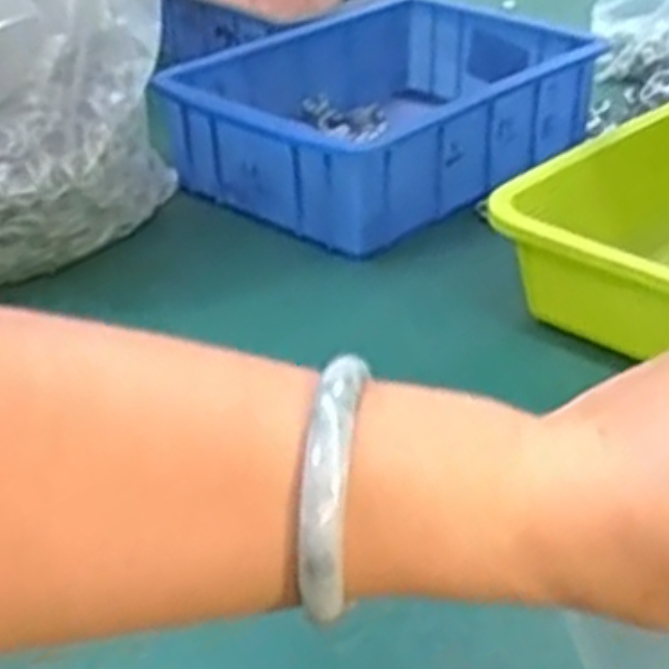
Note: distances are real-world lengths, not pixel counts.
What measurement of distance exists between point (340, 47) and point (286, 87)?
0.271 feet

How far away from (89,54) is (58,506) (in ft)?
1.633

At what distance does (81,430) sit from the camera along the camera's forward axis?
26.4 centimetres

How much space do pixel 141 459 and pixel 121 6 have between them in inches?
20.21

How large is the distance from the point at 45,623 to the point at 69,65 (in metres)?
0.480

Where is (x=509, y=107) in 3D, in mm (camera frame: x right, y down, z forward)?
(123, -159, 844)

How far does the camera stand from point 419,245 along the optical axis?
30.94 inches

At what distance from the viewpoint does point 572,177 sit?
2.340 feet

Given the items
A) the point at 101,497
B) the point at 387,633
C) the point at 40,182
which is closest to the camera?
the point at 101,497

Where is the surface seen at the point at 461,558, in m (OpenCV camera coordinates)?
(0.030, 0.053, 0.280)

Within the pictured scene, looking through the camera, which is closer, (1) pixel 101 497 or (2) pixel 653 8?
(1) pixel 101 497

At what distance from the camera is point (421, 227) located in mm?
811

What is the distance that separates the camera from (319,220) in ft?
2.626

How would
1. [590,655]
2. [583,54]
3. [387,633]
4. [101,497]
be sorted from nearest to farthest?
1. [101,497]
2. [590,655]
3. [387,633]
4. [583,54]

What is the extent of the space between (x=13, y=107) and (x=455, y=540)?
49.4 cm

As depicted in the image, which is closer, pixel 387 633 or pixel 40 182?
pixel 387 633

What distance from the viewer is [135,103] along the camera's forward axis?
0.710 metres

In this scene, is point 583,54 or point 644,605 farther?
point 583,54

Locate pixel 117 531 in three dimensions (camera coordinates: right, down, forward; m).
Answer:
(-0.048, 0.043, 0.263)

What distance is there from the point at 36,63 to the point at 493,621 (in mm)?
398

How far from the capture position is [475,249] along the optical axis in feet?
2.513

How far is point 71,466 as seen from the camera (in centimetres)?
26.1

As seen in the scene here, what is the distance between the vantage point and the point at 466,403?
30.0 centimetres
